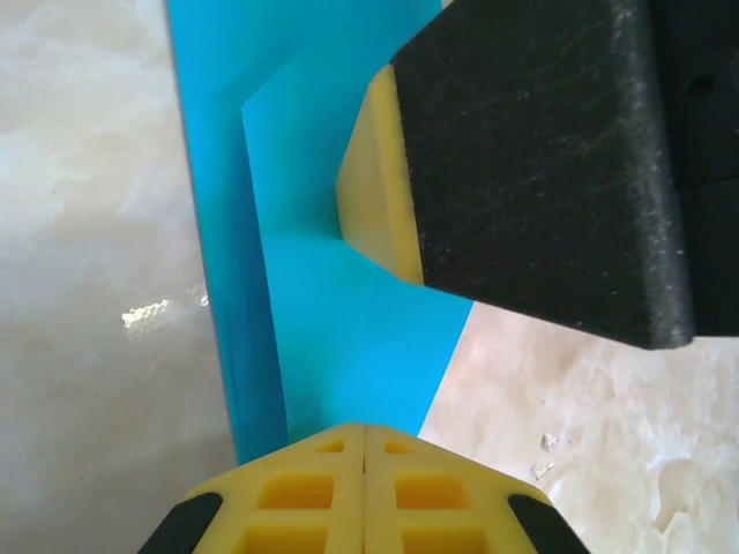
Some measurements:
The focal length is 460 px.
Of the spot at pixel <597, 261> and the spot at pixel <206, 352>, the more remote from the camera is the spot at pixel <206, 352>.
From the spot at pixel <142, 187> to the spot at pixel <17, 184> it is 21 millimeters.
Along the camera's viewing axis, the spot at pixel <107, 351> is 88 millimeters out.
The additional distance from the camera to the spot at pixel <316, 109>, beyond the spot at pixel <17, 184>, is 39 millimeters.
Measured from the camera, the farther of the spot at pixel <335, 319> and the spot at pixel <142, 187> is the spot at pixel <335, 319>.
